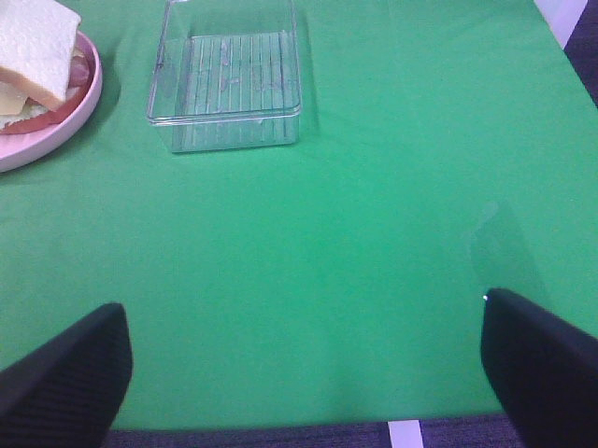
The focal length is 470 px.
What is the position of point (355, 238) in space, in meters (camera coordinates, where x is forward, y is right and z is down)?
(0.372, 0.045, 0.025)

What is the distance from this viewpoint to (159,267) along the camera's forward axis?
0.367 meters

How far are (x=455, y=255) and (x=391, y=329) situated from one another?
80 mm

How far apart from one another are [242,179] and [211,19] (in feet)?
0.797

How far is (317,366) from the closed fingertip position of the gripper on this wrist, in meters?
0.212

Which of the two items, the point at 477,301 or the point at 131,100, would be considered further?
the point at 131,100

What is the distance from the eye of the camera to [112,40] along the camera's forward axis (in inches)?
20.98

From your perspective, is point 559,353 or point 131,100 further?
point 131,100

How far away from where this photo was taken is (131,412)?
0.308m

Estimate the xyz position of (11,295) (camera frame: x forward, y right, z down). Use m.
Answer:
(0.359, -0.219, 0.067)

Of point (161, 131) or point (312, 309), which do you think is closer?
point (312, 309)

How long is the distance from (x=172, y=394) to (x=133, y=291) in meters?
0.085

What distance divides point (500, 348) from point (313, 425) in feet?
0.712

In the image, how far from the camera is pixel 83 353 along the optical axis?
0.316 feet

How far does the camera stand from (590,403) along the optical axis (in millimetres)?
81

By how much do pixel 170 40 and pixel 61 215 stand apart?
0.213 metres

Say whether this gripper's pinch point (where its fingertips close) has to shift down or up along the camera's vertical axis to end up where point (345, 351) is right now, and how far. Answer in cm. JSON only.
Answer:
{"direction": "down", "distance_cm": 6.8}

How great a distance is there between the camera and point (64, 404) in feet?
0.295

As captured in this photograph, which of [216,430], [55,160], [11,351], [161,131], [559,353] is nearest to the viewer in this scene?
[559,353]

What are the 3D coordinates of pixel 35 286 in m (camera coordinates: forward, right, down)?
(0.363, -0.203, 0.061)

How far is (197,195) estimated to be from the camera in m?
0.404

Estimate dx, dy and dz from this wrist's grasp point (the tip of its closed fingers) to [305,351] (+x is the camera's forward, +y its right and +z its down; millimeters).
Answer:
(204, 4, 68)

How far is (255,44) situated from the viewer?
1.698 feet

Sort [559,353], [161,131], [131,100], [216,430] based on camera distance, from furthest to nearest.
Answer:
[131,100]
[161,131]
[216,430]
[559,353]

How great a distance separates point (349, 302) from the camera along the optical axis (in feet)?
1.122

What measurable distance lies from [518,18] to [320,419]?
46.7 cm

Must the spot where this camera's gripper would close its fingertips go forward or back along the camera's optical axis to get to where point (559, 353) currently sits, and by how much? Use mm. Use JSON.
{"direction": "back", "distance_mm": 31}
